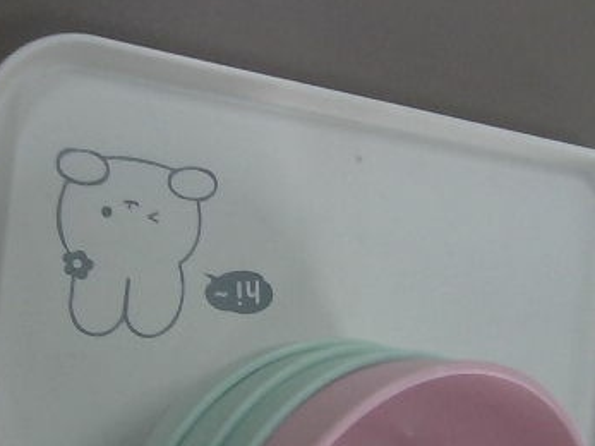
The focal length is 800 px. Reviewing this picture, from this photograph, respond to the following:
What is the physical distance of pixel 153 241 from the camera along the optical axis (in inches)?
11.16

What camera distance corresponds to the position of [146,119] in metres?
0.281

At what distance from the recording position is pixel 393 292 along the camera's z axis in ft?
1.107

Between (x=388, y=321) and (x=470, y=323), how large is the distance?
0.146ft

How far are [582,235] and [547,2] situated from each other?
0.110 m

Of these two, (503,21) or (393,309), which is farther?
(503,21)

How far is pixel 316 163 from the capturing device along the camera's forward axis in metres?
0.317

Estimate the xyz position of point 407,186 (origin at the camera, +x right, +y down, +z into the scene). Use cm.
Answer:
(4.6, -1.5, 34.0)

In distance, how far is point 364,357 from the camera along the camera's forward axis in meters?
0.235

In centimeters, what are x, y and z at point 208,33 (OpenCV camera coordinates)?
(-3.3, -7.0, 29.5)

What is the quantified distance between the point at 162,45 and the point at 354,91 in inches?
3.30

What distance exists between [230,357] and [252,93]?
0.328 ft

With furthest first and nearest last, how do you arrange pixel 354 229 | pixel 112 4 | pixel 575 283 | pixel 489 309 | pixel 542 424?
1. pixel 575 283
2. pixel 489 309
3. pixel 354 229
4. pixel 112 4
5. pixel 542 424

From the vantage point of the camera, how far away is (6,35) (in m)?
0.257

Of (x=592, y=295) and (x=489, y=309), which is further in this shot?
(x=592, y=295)

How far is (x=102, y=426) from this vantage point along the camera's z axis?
0.275 metres

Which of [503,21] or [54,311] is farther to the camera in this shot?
[503,21]

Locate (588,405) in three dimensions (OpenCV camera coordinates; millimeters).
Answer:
(139, 88, 397)

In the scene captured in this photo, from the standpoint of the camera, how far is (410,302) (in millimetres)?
342

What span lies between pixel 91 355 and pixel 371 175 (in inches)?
5.28

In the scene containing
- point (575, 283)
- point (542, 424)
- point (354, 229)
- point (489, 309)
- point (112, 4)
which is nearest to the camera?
point (542, 424)

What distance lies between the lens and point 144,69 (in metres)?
0.278

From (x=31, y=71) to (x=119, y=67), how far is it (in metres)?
0.031
